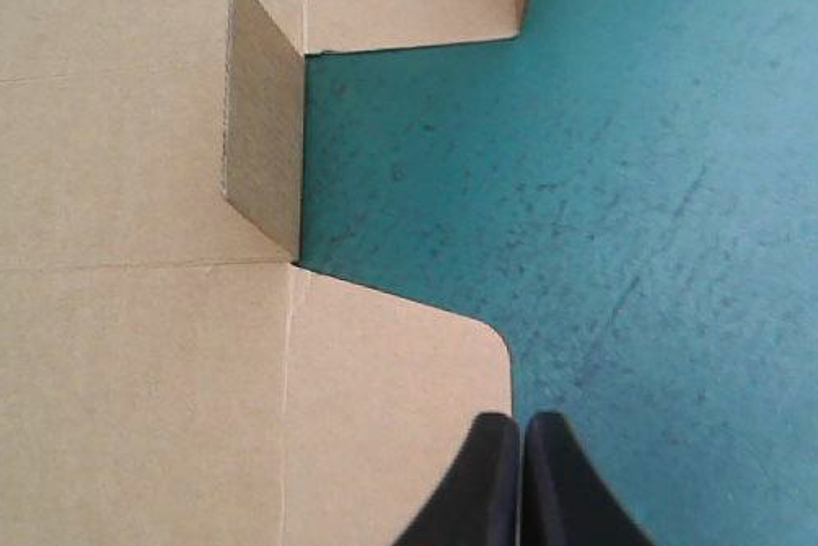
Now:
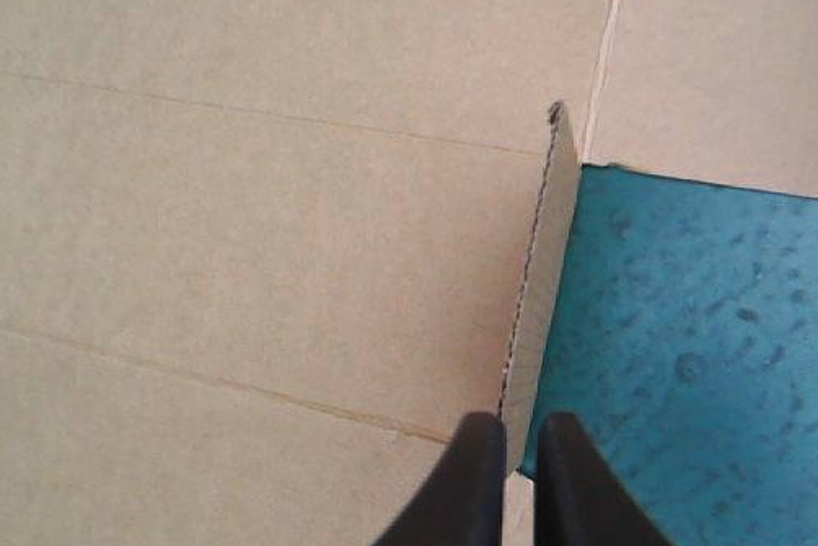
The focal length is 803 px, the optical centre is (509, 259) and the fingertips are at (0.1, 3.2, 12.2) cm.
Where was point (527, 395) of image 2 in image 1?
[285, 214]
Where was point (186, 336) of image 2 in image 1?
[45, 244]
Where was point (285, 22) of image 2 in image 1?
[81, 7]
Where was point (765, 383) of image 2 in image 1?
[446, 167]
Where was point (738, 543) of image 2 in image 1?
[449, 272]
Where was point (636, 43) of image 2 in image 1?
out of view
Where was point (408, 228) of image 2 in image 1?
[193, 127]
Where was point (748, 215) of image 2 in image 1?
[417, 64]
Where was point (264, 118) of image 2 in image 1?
[76, 77]
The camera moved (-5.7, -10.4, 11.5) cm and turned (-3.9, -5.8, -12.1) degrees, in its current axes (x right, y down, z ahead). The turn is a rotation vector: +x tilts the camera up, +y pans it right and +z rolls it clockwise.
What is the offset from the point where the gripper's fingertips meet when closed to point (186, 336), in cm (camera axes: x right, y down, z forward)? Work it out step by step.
Same point in image 1: (45, 244)
Lens distortion: small
Corrected for the turn = (45, 244) rotated by (3.9, 5.8, 12.1) degrees = (163, 107)
Disparity in y = 107 − 336 = -229 px
Pixels from centre = 107 − 259 = -152 px
Depth = (focal length × move down − pixels from centre × move ahead) ÷ disparity = (803 × (-10.4) − (-152) × 11.5) ÷ (-229) = (-8351.2 − (-1748)) ÷ (-229) = -6603.2 ÷ (-229) = 28.8 cm
Right of the camera = (x − centre x) × depth ÷ focal length = (186 − 509) × 28.8 ÷ 803 = -11.6 cm
Down from the camera = (y − centre y) × depth ÷ focal length = (336 − 259) × 28.8 ÷ 803 = 2.8 cm
Offset = (right, down, depth) − fingertips = (-11.6, 2.8, 28.8) − (0.1, 3.2, 12.2) = (-11.7, -0.4, 16.6) cm
Between the fingers? no
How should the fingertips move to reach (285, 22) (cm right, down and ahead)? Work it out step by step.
Same point in image 1: (81, 7)
Lens distortion: small
Corrected for the turn = (81, 7) rotated by (3.9, 5.8, 12.1) degrees = (236, -117)
Disparity in y = -117 − 22 = -139 px
Pixels from centre = -117 − 259 = -376 px
Depth = (focal length × move down − pixels from centre × move ahead) ÷ disparity = (803 × (-10.4) − (-376) × 11.5) ÷ (-139) = (-8351.2 − (-4324)) ÷ (-139) = -4027.2 ÷ (-139) = 29.0 cm
Right of the camera = (x − centre x) × depth ÷ focal length = (285 − 509) × 29.0 ÷ 803 = -8.1 cm
Down from the camera = (y − centre y) × depth ÷ focal length = (22 − 259) × 29.0 ÷ 803 = -8.6 cm
Offset = (right, down, depth) − fingertips = (-8.1, -8.6, 29.0) − (0.1, 3.2, 12.2) = (-8.2, -11.8, 16.8) cm
Between the fingers? no
